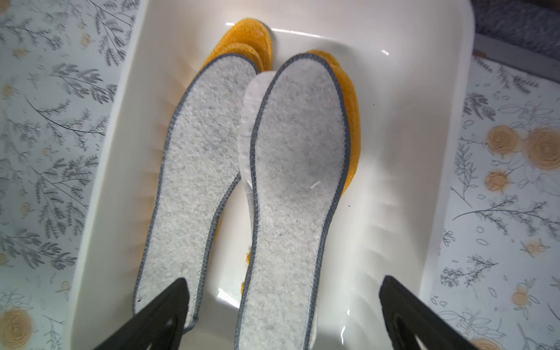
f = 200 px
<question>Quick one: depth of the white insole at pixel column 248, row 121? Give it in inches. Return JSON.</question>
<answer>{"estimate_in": 7}</answer>
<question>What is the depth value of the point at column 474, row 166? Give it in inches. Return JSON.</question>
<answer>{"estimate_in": 8}</answer>
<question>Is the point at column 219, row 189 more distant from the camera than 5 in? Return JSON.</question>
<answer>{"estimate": true}</answer>
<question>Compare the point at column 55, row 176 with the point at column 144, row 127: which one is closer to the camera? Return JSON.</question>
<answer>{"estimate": "point at column 144, row 127"}</answer>
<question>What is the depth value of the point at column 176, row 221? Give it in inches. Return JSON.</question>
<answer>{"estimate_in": 7}</answer>
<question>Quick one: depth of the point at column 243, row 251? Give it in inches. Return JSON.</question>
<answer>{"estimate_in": 8}</answer>
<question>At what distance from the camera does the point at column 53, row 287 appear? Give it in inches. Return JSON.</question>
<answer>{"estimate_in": 9}</answer>
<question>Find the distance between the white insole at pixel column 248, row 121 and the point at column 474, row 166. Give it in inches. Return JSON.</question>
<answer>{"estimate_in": 9}</answer>
